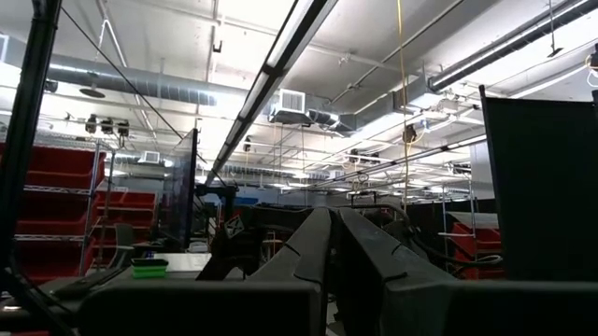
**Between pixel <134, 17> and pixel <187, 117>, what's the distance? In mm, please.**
I'd say 1611 millimetres.

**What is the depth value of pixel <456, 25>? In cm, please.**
Approximately 242.1 centimetres.

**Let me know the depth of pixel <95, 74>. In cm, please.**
About 259.5 centimetres.

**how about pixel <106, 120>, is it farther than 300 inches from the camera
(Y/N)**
N

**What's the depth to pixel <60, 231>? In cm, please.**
Around 146.5 centimetres.

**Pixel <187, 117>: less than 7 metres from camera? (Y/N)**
Y

